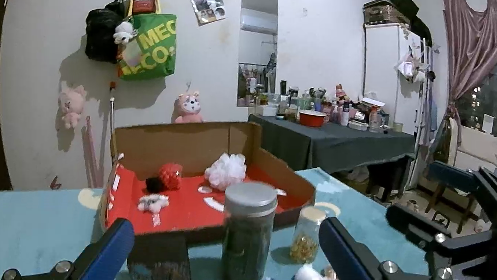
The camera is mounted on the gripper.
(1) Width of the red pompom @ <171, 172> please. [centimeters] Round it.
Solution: Maybe 5 cm.
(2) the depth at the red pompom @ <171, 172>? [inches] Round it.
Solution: 19 in.
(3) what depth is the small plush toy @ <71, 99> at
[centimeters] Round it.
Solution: About 107 cm.
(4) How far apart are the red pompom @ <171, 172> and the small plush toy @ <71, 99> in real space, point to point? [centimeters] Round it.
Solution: Approximately 105 cm.
